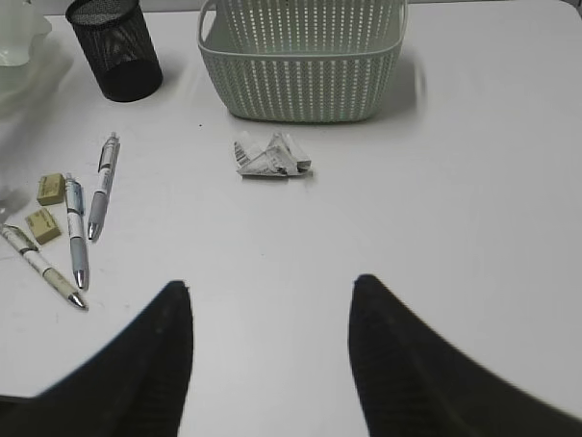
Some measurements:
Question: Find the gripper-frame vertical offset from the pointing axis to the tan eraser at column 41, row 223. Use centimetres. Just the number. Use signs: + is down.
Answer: 12.0

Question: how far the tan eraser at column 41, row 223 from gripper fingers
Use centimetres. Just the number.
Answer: 39.0

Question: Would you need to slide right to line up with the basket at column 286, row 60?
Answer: yes

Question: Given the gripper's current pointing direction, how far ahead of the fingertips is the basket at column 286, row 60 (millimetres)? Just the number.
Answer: 360

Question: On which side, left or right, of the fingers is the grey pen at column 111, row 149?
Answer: left

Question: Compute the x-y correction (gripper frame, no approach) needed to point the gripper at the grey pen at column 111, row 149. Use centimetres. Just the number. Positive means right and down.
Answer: -16.6, 7.6

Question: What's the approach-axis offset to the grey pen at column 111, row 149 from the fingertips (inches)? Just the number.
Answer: 15.7

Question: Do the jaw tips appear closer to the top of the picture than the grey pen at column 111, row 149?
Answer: no

